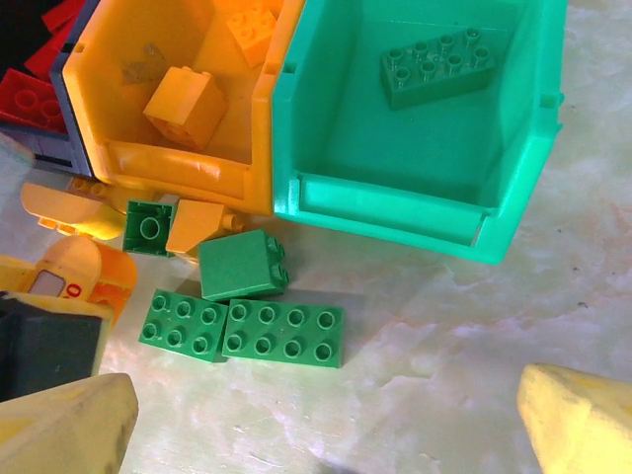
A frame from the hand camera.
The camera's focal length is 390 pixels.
Q: How wide is the small green brick at <264, 330> from the gripper's point of view? Reply in plain English.
A: The small green brick at <264, 330>: about 0.030 metres.
Q: how long the small green brick at <264, 330> is? Reply in plain English.
A: Somewhere around 0.064 metres.
Q: Now determine: the green plastic bin at <435, 172> or the orange bin at <209, 43>, which is farther from the camera? Reply in plain English.
A: The more distant is the orange bin.
Q: Please report the distance between the lens and the small green brick at <264, 330>. Reply in plain English.
A: Close to 0.207 metres.
